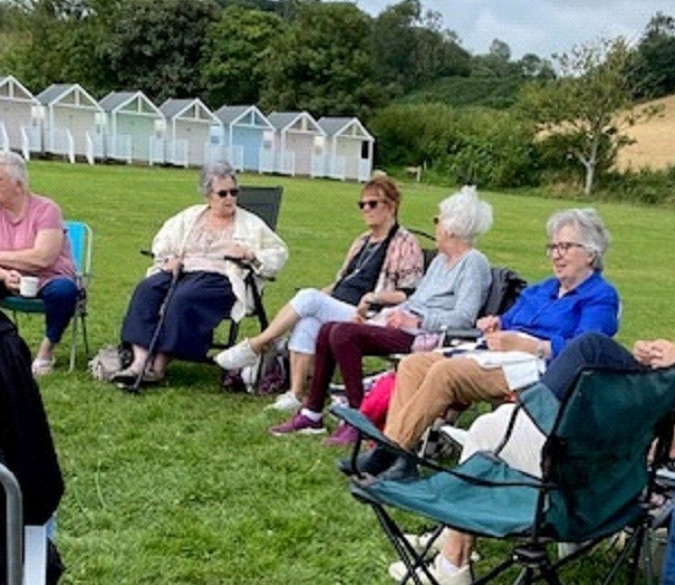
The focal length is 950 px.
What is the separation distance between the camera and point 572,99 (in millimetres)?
40545

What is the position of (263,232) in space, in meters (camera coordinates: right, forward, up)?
(-0.45, 5.87, 0.36)

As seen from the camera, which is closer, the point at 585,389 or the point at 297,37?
the point at 585,389

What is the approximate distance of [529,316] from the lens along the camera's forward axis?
14.3ft

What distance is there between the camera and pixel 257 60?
5252 centimetres

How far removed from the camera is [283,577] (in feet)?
10.6

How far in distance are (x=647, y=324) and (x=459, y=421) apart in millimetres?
4988

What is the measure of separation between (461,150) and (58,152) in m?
17.2

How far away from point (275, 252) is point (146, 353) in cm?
97

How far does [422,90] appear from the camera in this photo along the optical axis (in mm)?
71373

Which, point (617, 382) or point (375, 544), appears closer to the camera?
point (617, 382)

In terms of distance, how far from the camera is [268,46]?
5273cm

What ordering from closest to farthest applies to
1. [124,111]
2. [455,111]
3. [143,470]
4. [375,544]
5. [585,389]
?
1. [585,389]
2. [375,544]
3. [143,470]
4. [124,111]
5. [455,111]

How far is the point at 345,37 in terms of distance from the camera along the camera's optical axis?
51332 mm

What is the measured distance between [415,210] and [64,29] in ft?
134

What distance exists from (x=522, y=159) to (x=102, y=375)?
36849mm

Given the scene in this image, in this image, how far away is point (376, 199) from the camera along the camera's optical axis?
212 inches

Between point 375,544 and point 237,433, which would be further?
point 237,433

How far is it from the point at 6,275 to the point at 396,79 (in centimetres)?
7160

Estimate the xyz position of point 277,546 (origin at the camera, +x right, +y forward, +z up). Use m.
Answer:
(-0.22, 3.46, -0.94)

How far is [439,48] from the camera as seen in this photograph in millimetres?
79498

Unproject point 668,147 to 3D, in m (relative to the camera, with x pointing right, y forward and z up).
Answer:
(15.25, 43.40, 6.65)

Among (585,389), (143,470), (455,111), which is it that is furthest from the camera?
(455,111)
